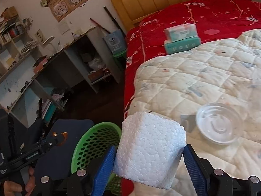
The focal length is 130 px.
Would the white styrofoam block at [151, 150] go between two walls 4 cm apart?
no

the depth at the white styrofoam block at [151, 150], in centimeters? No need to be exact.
11 cm

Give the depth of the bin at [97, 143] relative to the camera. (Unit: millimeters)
550 mm

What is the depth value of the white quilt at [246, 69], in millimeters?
291 mm

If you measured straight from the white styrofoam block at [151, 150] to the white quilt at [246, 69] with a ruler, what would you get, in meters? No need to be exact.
0.37 m

